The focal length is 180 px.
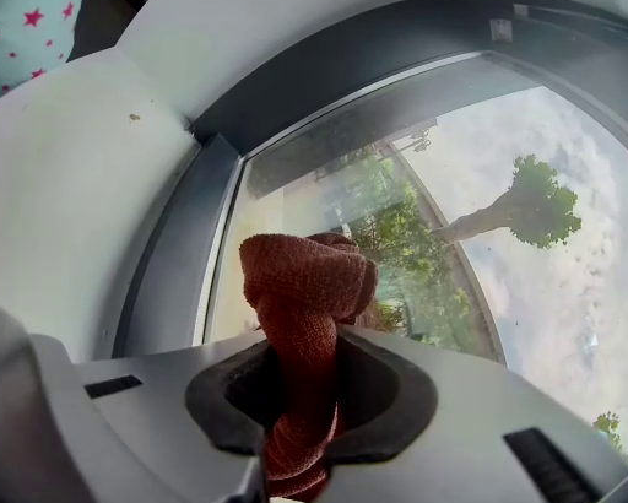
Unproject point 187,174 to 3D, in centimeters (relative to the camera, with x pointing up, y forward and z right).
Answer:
(11.7, 24.4, -20.1)

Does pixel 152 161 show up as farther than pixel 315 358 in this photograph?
Yes

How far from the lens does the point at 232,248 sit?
0.878ft

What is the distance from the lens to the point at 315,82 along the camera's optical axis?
0.244 metres

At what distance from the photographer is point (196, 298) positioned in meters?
0.196

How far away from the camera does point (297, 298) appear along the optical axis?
82 mm

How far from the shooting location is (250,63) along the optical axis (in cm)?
22.5

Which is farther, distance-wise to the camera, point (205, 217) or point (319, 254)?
point (205, 217)

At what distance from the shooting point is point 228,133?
1.001 feet

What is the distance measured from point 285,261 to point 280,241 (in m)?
0.011

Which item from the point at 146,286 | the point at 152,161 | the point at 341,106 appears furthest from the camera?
the point at 341,106

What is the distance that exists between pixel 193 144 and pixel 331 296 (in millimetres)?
403

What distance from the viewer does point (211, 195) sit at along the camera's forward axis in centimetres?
25.9

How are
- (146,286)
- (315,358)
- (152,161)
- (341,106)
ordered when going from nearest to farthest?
(315,358) < (146,286) < (152,161) < (341,106)

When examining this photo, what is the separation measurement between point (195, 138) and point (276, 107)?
0.180 meters

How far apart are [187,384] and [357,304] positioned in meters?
0.073

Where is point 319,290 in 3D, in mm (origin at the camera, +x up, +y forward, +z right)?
(-17, 83, 2)

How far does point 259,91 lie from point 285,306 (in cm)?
35.4

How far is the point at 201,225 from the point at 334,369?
239 mm

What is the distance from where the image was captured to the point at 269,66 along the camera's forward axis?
215mm

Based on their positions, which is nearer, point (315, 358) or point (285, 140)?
point (315, 358)

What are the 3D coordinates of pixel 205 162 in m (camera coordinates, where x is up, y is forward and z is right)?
(0.144, 0.260, -0.180)

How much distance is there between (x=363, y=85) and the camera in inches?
9.74
